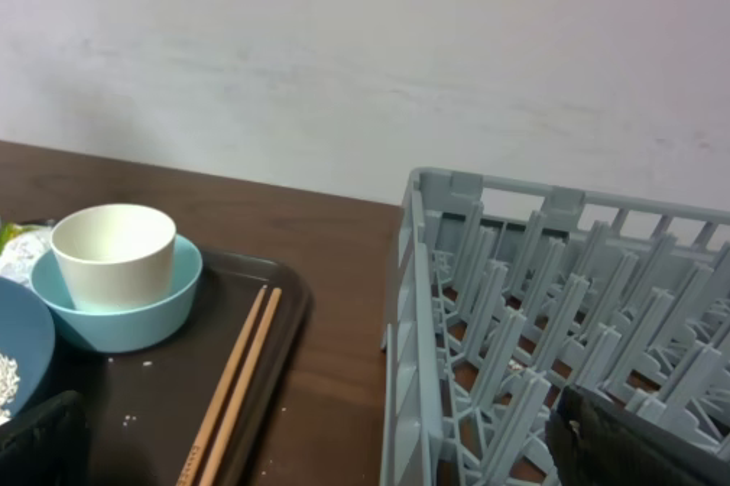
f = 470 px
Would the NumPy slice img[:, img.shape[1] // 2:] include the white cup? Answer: No
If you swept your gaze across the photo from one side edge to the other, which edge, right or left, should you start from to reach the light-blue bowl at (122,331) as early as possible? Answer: Left
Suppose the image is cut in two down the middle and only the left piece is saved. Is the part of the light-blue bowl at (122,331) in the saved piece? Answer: Yes
